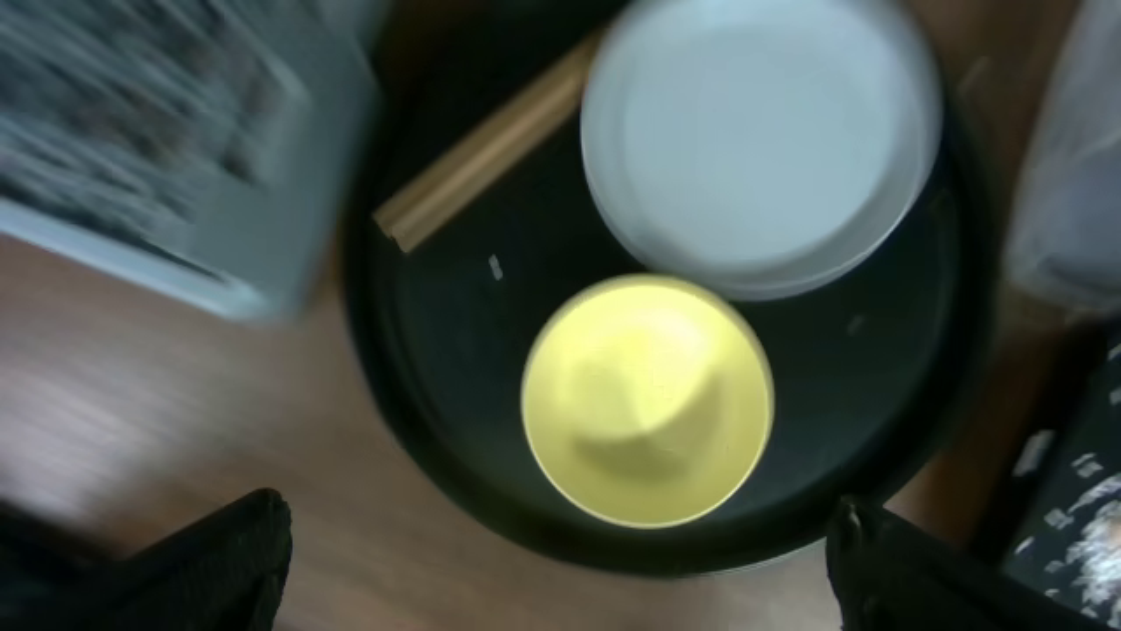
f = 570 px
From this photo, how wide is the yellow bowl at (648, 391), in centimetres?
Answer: Something like 12.2 centimetres.
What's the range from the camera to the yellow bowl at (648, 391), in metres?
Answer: The yellow bowl at (648, 391) sits about 0.306 metres away.
